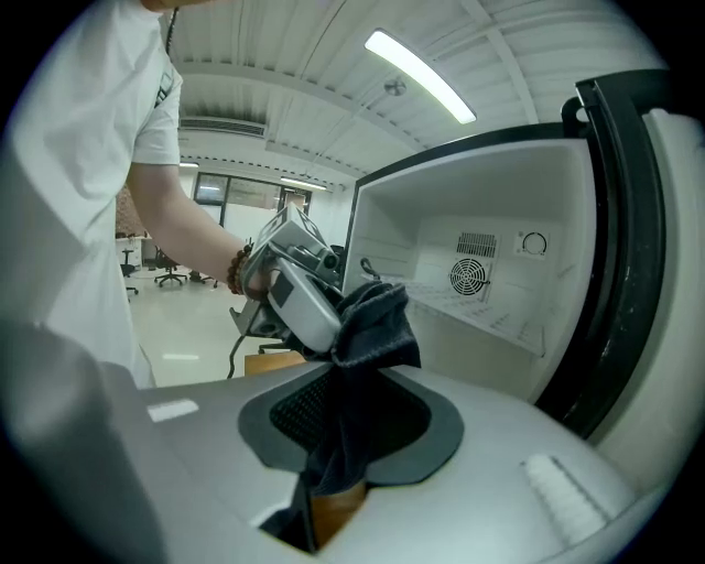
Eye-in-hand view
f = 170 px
<question>Need the closer of the cloth at (369, 329) and the round fan grille at (470, 275) to the camera.</question>
<answer>the cloth</answer>
<question>What's the distance from my viewpoint to the spot at (379, 327)? Measure in centimeters.</question>
<answer>9.4 cm</answer>
<question>How far does the camera sit from the spot at (424, 209)? Measure in centimeters.</question>
<answer>37.4 cm</answer>
<question>I'd like the distance from the camera to the spot at (401, 386). Measure in centimeters.</question>
<answer>7.1 cm</answer>
<question>Is the spot at (433, 302) or is the spot at (315, 184) the farther one from the camera?</question>
<answer>the spot at (315, 184)</answer>
<question>Give the depth of the spot at (351, 187) relative to the camera. Measure in centimeters.</question>
<answer>412.2 cm</answer>
<question>how far away is the spot at (408, 257) from the camera in this shot
Measure in centimeters.</question>
<answer>45.8 cm</answer>
